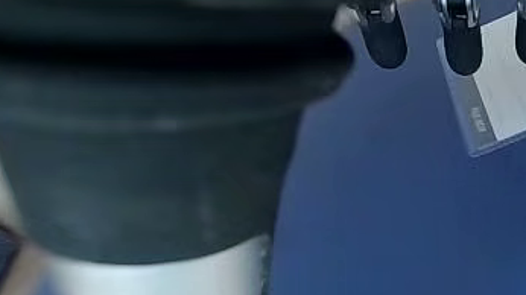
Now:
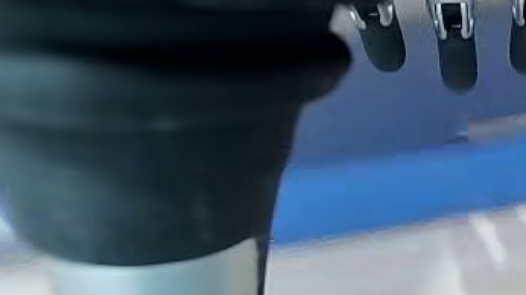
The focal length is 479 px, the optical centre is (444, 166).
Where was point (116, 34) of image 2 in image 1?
on the gripper
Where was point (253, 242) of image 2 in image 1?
on the gripper
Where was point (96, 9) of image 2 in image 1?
on the gripper
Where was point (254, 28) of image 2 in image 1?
on the gripper
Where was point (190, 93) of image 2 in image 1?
on the gripper
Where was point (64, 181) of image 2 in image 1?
on the gripper
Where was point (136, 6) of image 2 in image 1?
on the gripper
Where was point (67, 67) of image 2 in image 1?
on the gripper
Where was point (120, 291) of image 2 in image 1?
on the gripper
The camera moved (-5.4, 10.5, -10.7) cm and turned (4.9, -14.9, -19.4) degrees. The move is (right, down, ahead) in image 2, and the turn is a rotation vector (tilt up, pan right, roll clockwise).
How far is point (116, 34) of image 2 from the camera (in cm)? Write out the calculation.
Same point in image 1: it moves with the camera, so can't triangulate
Depth by eye ≈ 4.4 cm
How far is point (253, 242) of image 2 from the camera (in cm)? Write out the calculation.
Same point in image 1: it moves with the camera, so can't triangulate
Depth by eye ≈ 6.7 cm
